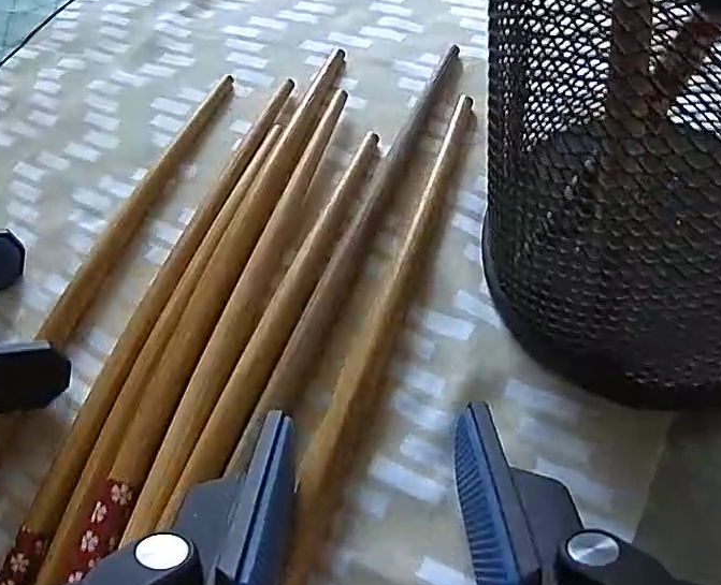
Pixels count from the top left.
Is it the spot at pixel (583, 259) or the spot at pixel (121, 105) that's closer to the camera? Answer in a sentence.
The spot at pixel (583, 259) and the spot at pixel (121, 105) differ in depth, and the closer of them is the spot at pixel (583, 259).

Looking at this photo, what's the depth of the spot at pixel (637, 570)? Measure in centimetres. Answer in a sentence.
The spot at pixel (637, 570) sits 7.4cm from the camera.

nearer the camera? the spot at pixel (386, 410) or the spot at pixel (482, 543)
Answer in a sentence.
The nearer to the camera, of the spot at pixel (386, 410) and the spot at pixel (482, 543), is the spot at pixel (482, 543).

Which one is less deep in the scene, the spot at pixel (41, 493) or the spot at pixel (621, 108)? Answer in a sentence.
Between the spot at pixel (41, 493) and the spot at pixel (621, 108), the lens is nearest to the spot at pixel (621, 108).

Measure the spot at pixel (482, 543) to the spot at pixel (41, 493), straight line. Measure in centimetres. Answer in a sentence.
The vector from the spot at pixel (482, 543) to the spot at pixel (41, 493) has a length of 9.4cm.

